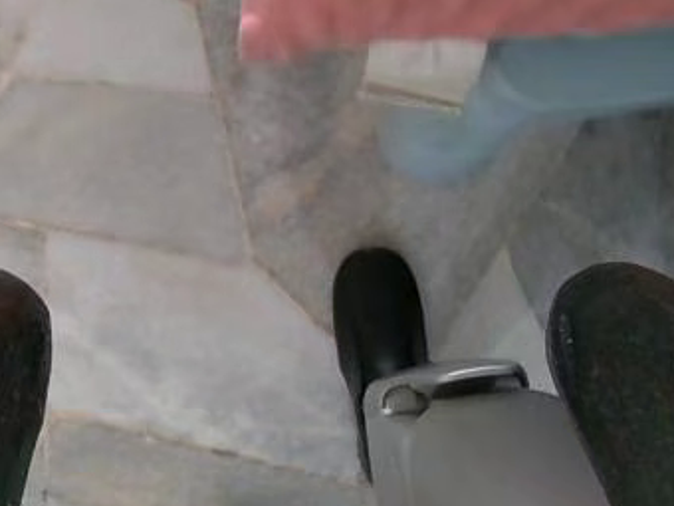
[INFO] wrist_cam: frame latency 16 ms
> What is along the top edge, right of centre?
Something pink, possibly cloth
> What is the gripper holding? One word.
Nothing
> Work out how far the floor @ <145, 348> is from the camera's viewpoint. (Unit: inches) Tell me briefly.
I'd say 26.7 inches.
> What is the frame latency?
The frame latency is 16 ms.
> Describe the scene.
The camera looks down at a floor of pale and darker grey stone tiles with irregular joints. Rounded black shapes and a grey part come in from the lower edges. At the top are something pink, a small cream piece and a smooth light blue object.
